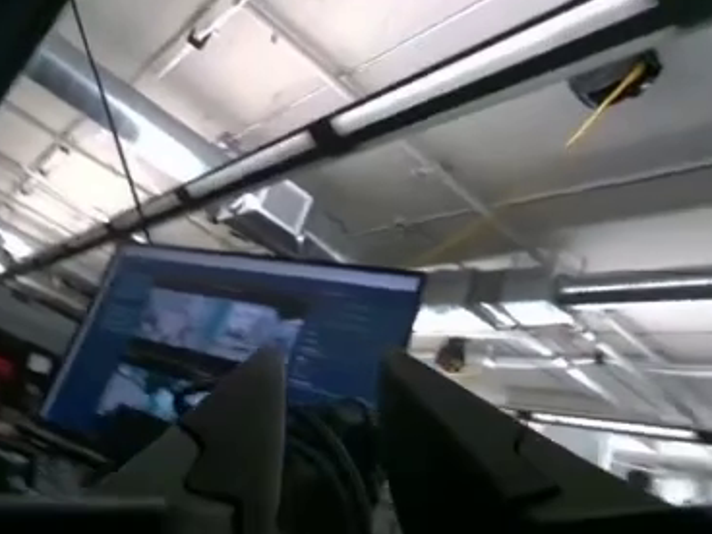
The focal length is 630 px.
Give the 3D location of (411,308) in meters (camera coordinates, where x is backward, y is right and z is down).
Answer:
(-0.953, 0.078, 0.062)

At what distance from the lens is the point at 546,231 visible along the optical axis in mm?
3802

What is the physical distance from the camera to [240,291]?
1.09 metres

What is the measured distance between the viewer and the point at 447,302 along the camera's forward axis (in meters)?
4.36

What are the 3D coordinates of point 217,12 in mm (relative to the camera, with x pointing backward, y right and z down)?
(-2919, -657, -1207)

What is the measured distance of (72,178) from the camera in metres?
4.66

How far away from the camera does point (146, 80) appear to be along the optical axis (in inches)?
138.71

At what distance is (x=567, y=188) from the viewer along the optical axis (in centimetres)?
340.9

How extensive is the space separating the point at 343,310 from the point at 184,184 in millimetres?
2382

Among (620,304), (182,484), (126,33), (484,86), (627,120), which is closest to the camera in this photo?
(182,484)

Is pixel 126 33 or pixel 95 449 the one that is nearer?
pixel 95 449

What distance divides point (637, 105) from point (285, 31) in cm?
156.7

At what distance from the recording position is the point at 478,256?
13.947 feet

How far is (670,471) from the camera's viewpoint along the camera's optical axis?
205.74 inches

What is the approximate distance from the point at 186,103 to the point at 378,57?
50.77 inches

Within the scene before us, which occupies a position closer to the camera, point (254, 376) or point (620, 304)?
point (254, 376)

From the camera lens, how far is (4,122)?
4235 millimetres

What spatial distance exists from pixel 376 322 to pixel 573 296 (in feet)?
10.60

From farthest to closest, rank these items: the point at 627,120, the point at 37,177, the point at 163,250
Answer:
the point at 37,177 → the point at 627,120 → the point at 163,250

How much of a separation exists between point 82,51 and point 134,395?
2.78m

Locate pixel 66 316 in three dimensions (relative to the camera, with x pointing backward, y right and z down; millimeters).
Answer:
(-4841, -2339, 401)

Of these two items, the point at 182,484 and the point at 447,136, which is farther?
the point at 447,136

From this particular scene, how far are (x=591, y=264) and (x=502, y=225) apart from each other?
60.0 centimetres
